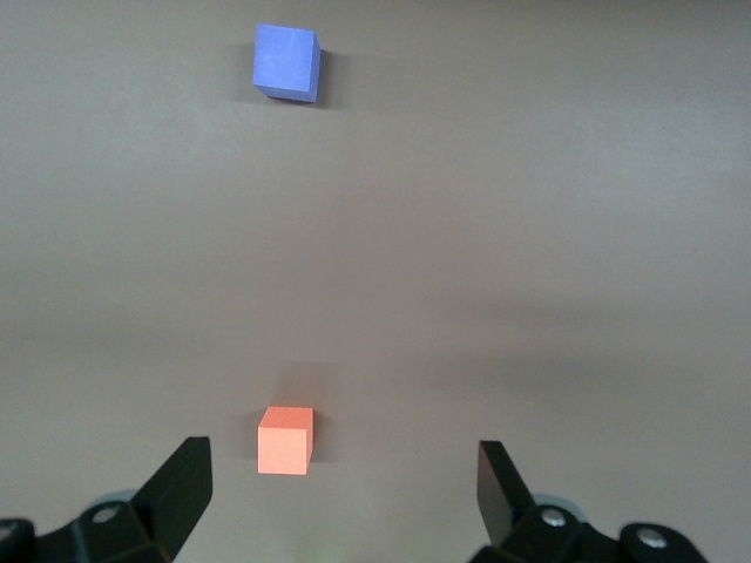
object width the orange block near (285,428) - 67 millimetres
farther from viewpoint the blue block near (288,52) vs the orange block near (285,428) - the orange block
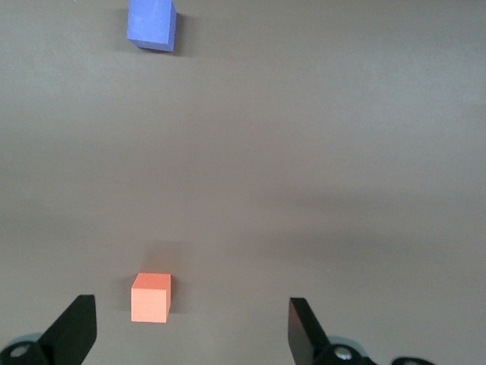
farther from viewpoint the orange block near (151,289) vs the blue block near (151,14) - the orange block
